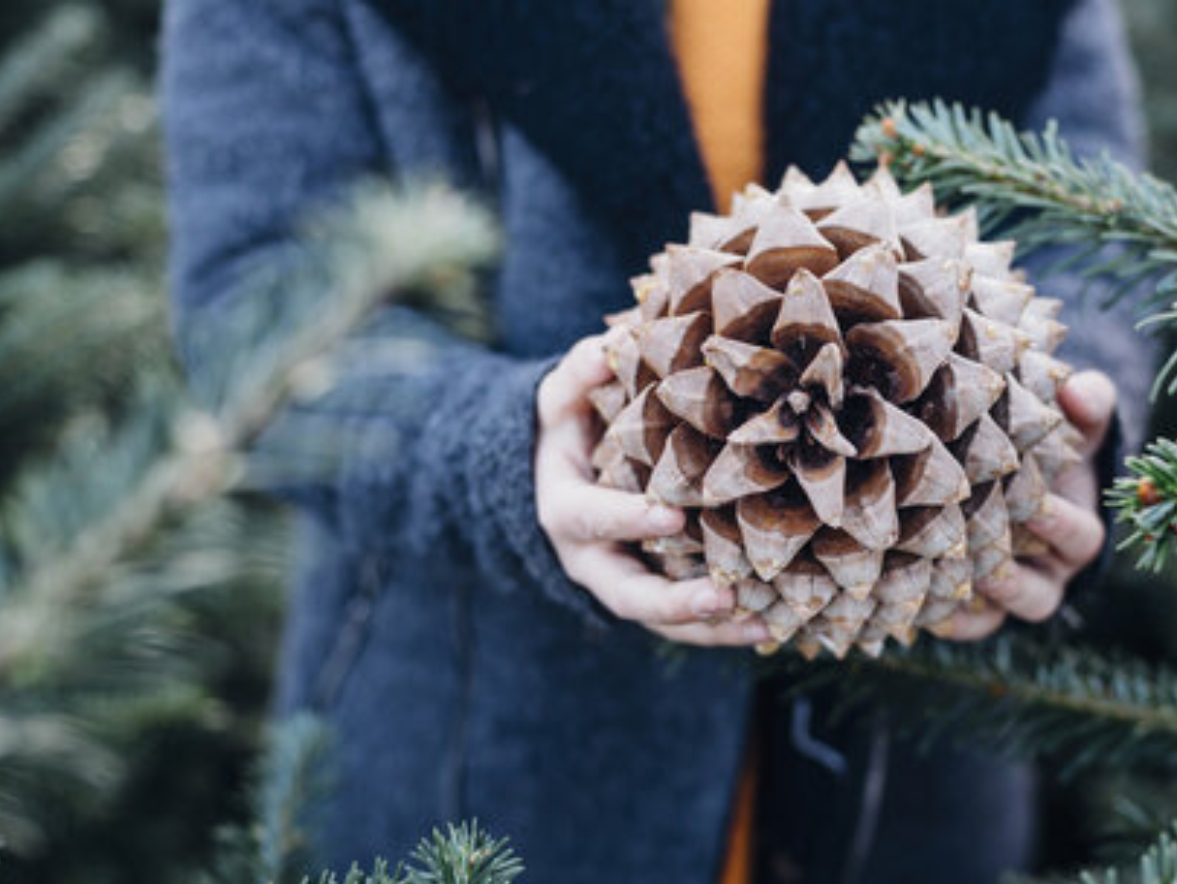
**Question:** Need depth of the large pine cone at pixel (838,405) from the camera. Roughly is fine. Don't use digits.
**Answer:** twenty-two inches

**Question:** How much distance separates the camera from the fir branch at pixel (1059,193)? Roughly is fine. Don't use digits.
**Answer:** twenty-three inches

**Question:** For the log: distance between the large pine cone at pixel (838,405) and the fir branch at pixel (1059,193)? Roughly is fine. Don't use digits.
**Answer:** five inches

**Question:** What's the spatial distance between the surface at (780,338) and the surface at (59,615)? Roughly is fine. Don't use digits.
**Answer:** eleven inches

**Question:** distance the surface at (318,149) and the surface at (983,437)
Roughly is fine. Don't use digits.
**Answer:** nineteen inches

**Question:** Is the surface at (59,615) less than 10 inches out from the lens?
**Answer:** no

